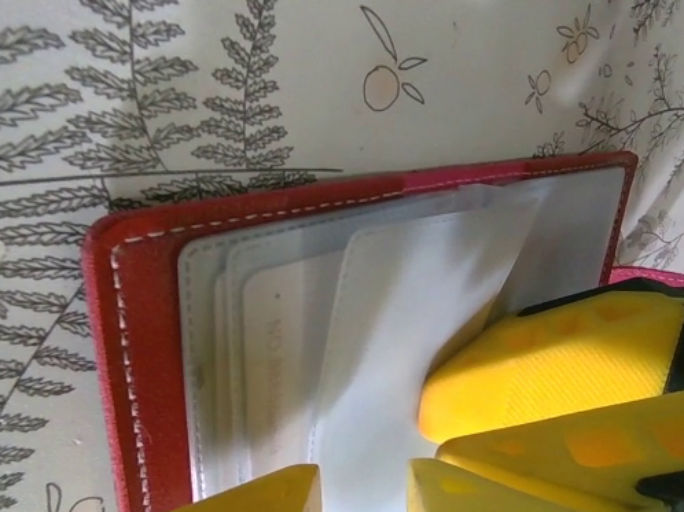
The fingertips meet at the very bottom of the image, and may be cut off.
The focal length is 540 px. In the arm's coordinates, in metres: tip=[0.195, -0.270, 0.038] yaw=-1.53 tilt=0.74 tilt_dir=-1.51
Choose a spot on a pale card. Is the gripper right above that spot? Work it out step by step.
Pale card: at (271, 360)
Going straight down, the gripper lands at: (303, 437)
Offset right in the picture ~ -0.005 m
Offset up in the picture ~ 0.020 m
Picture right, in the arm's axes = (cos(yaw), sin(yaw)) = (cos(-1.53), sin(-1.53)) = (0.041, -0.999)
Picture up, in the arm's axes = (-sin(yaw), cos(yaw)) = (0.999, 0.041)
Move = offset right * picture right + offset up * picture up = -0.005 * (0.041, -0.999) + 0.020 * (0.999, 0.041) = (0.020, 0.006) m
Goal = tip + move = (0.195, -0.270) + (0.020, 0.006) = (0.215, -0.264) m
Distance to move = sqrt(0.020**2 + 0.006**2) = 0.021 m
Lined up (within 0.02 m)? 0.021 >= 0.02, so no
